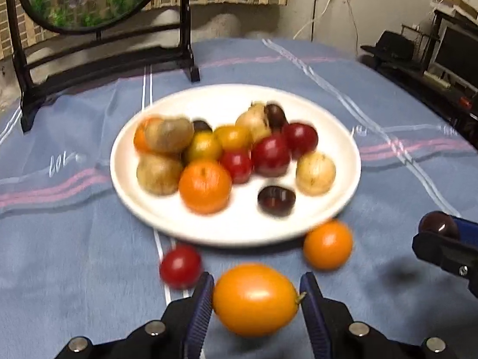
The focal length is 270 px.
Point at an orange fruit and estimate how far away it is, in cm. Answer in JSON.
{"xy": [255, 298], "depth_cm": 10.2}
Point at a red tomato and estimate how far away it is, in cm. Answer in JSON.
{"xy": [180, 266], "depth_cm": 17.0}
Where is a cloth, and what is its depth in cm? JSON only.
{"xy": [40, 274], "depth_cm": 17.0}
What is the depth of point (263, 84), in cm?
42.0
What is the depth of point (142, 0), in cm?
33.3
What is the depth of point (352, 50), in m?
1.18
